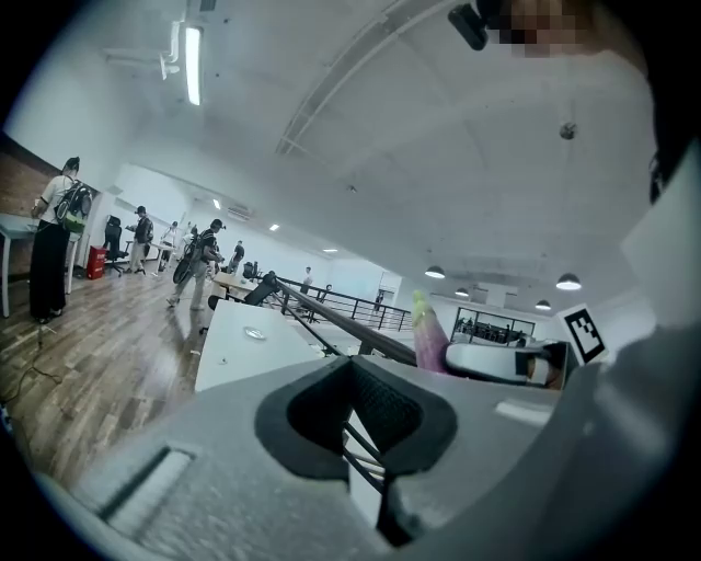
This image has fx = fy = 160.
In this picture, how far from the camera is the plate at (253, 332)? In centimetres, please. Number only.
90.7
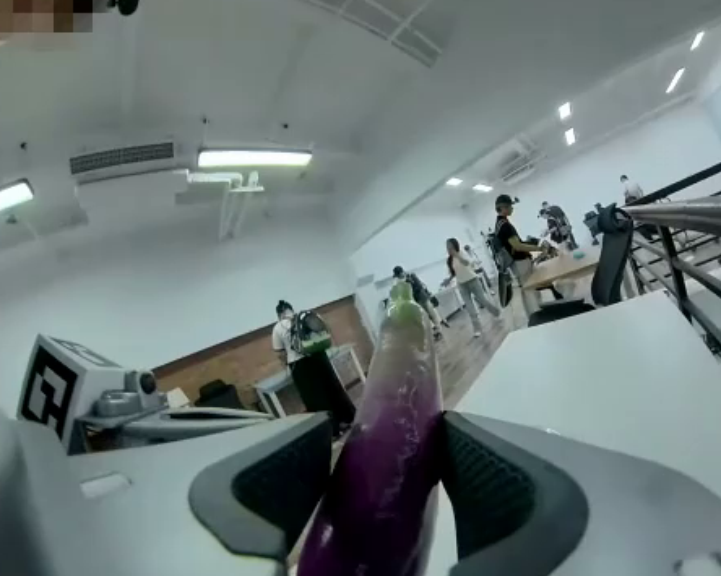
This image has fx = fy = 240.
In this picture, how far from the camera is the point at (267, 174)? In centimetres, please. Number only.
308.5
